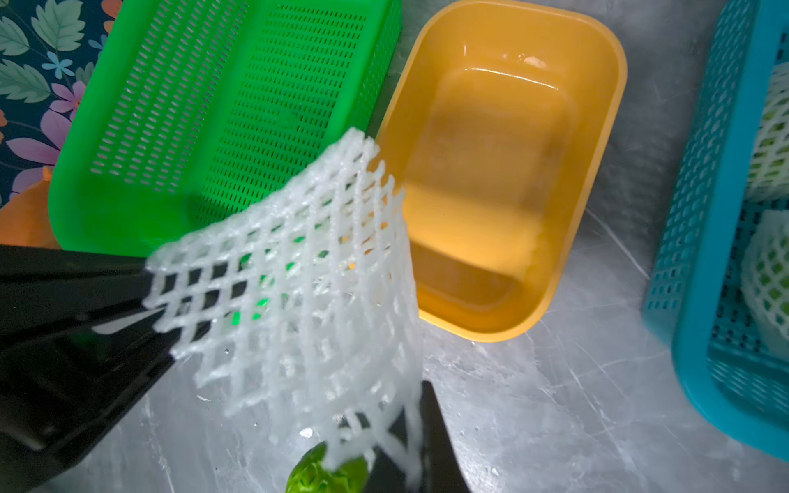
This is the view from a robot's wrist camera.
Question: The smooth yellow plastic tub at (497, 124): how far in front of the fingers, along the direction the hand points, in millimeters? No need to be exact.
Answer: 232 mm

Question: What translation, sideways and vertical only, points the jaws at the smooth yellow plastic tub, in millimeters? No need to be exact.
Answer: right: 87 mm and up: 61 mm

Question: Tell me how far the end effector's fingertips are from the blue basket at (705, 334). [millimeters] No need to be exact.
Answer: 152 mm

